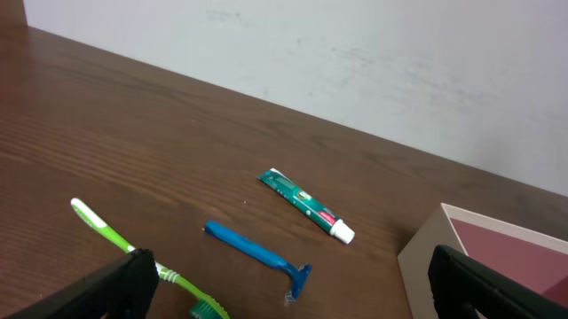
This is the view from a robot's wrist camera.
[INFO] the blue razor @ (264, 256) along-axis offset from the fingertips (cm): 13.9
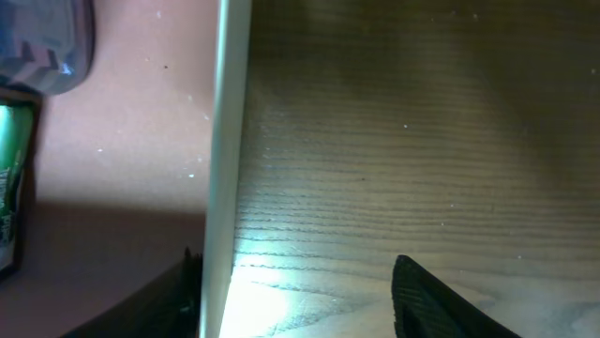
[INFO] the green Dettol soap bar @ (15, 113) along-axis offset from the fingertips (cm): 7.1
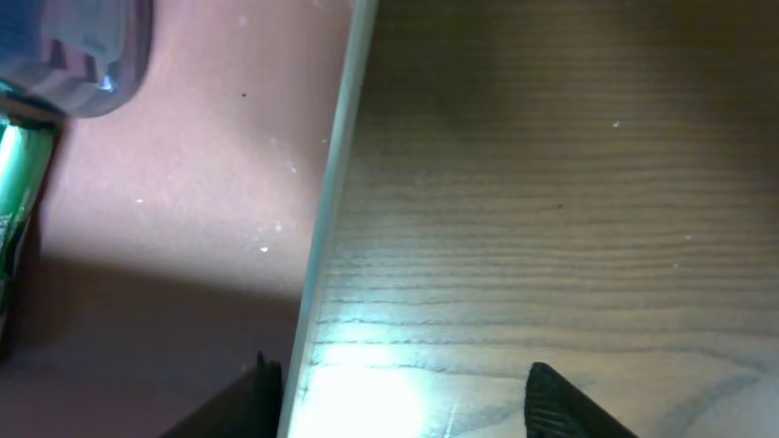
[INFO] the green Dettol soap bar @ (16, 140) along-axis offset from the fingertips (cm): 6.8
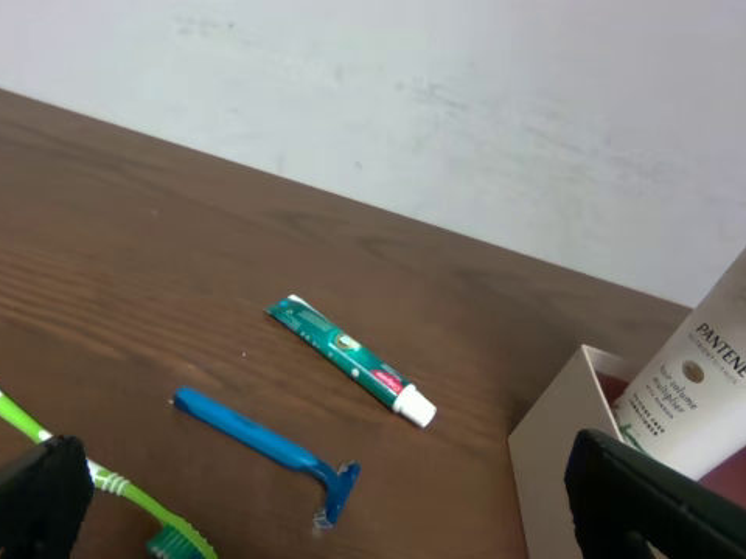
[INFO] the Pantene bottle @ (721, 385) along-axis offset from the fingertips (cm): 11.8
